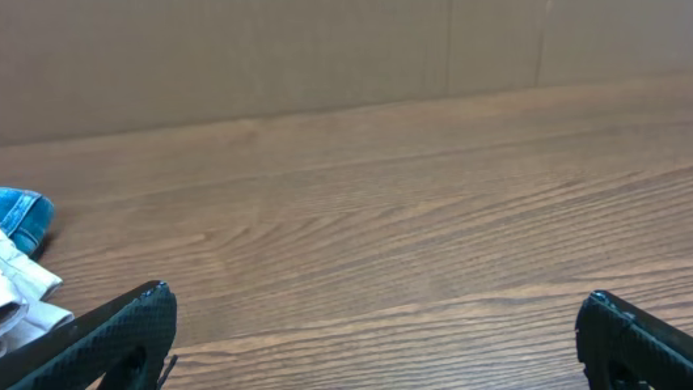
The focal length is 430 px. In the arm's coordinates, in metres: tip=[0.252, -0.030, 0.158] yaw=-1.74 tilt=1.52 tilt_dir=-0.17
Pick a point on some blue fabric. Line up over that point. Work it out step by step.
Blue fabric: at (16, 208)
Spot straight below the gripper: below the picture
Offset right in the picture ≈ -0.306 m
Offset up in the picture ≈ 0.216 m
Picture right, in the arm's axes = (cos(yaw), sin(yaw)) = (cos(-1.74), sin(-1.74)) = (-0.168, -0.986)
Picture up, in the arm's axes = (-sin(yaw), cos(yaw)) = (0.986, -0.168)
Move = offset right × picture right + offset up × picture up = -0.306 × (-0.168, -0.986) + 0.216 × (0.986, -0.168) = (0.264, 0.265) m
Goal = tip + move = (0.252, -0.030) + (0.264, 0.265) = (0.516, 0.235) m
Distance to move = √(0.264² + 0.265²) = 0.374 m
Lined up before the move (within 0.02 m)? 0.374 ≥ 0.02, so no
